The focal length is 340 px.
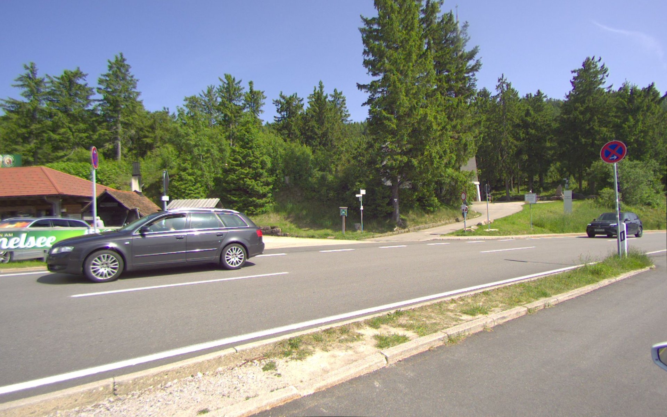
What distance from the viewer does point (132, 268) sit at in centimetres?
706

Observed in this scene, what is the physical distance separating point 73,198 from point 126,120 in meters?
38.0

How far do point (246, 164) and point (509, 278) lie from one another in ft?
87.5

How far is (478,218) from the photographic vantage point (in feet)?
100.0

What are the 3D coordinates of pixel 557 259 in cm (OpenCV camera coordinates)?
(662, 138, 1023)

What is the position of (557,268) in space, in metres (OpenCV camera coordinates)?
(5.46, 1.36, 8.45)

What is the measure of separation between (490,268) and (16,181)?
104 feet

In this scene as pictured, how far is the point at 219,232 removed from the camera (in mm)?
8159

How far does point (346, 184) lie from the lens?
31273 mm

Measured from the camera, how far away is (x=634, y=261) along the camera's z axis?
8.92 meters

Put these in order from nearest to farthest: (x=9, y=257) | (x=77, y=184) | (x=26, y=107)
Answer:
(x=9, y=257) → (x=77, y=184) → (x=26, y=107)

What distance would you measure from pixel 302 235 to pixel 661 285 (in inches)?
814

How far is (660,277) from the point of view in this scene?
7.61 m

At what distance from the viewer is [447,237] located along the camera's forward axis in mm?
19371

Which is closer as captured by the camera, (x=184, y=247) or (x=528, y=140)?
(x=184, y=247)

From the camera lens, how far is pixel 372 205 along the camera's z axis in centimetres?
2700

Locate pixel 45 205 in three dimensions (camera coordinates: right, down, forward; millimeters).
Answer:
(-21967, -428, 25871)

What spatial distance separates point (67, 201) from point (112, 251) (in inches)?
971

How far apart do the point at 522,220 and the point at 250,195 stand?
77.5 feet

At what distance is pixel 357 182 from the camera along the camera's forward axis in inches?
1243

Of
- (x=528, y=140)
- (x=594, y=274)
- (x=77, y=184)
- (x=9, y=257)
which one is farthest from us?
(x=528, y=140)

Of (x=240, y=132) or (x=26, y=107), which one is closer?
(x=240, y=132)

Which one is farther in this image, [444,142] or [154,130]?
[154,130]
